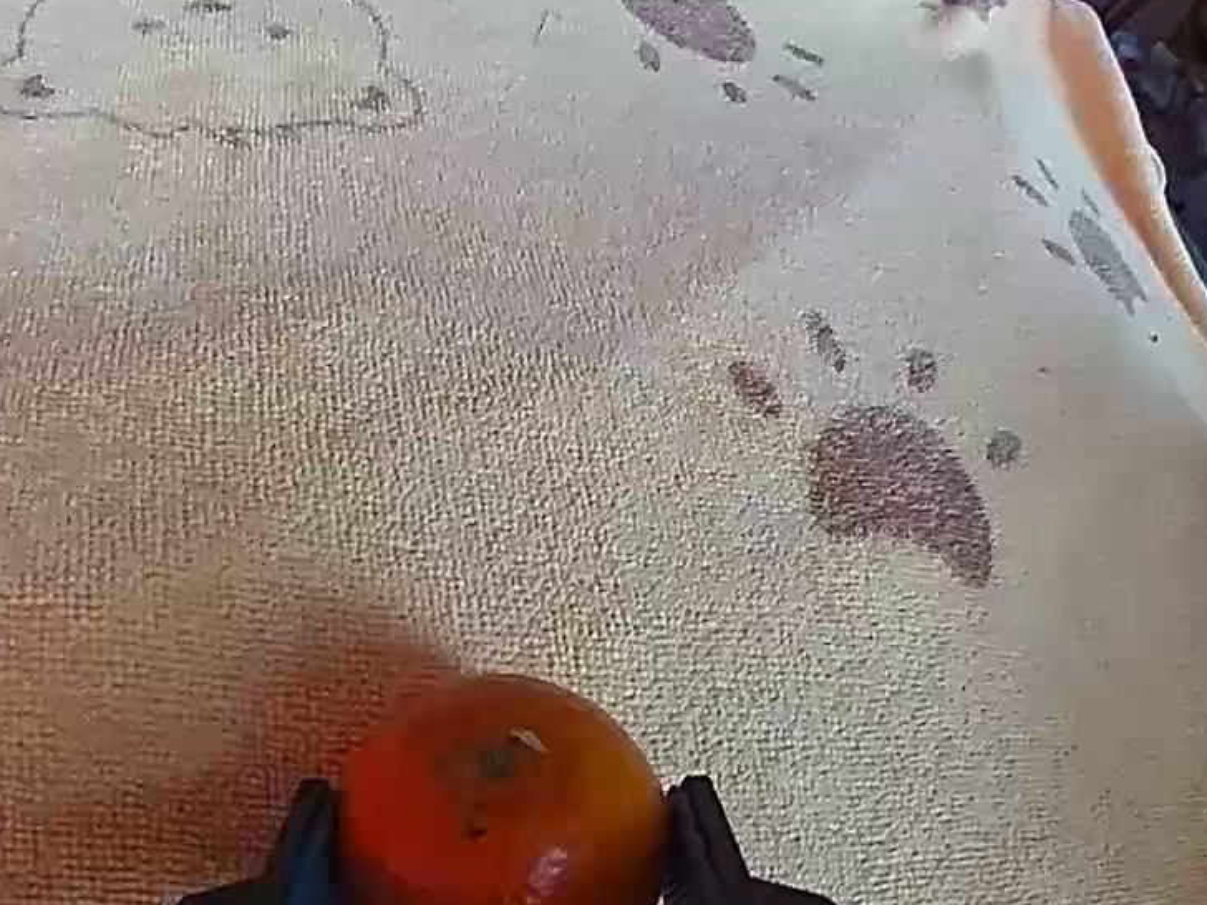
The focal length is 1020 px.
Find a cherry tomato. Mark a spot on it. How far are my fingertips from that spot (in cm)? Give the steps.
Where the fingertips would meet: pixel (503, 811), depth: about 13.1 cm
Cherry tomato: pixel (499, 809), depth: about 10.6 cm
Forward = object depth - fingertip depth = 10.6 - 13.1 = -2.5 cm
Right of the fingertips: about 0.0 cm
Down from the fingertips: about -0.7 cm
Straight-line distance = sqrt(forward^2 + right^2 + down^2) = sqrt((-2.5)^2 + 0.0^2 + (-0.7)^2) = 2.6 cm
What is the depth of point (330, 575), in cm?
14.8
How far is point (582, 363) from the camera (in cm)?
18.3
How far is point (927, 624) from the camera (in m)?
0.178
